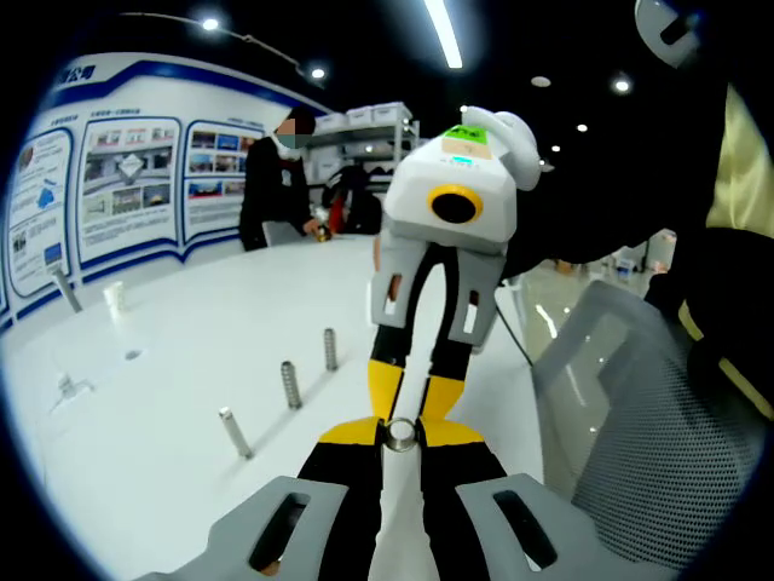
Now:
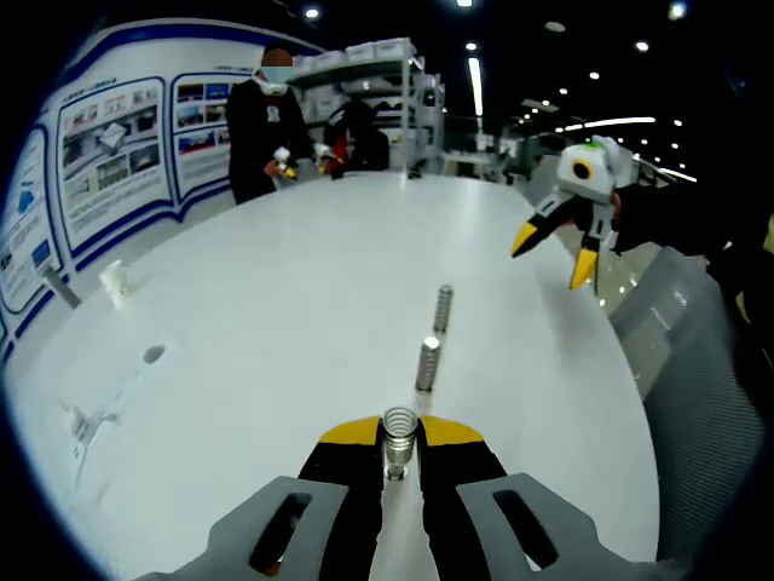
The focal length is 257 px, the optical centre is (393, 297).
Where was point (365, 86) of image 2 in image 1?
[368, 150]
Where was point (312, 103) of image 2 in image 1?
[315, 164]
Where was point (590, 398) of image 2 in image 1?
hidden
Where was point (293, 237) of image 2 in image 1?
[260, 289]
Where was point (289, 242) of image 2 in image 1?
[255, 293]
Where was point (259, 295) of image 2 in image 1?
[216, 329]
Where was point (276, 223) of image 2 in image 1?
[253, 276]
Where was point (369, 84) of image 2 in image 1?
[372, 148]
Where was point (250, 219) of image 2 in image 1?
[235, 270]
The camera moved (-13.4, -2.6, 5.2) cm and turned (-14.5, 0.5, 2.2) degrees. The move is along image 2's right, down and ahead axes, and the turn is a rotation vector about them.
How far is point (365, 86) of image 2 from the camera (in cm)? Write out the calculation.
Match in image 1: (368, 150)
Lens distortion: too large to triangulate
Depth ≈ 267.2 cm
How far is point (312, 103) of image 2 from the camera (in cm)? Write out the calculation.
Match in image 1: (315, 164)
Lens distortion: too large to triangulate
Depth ≈ 201.5 cm
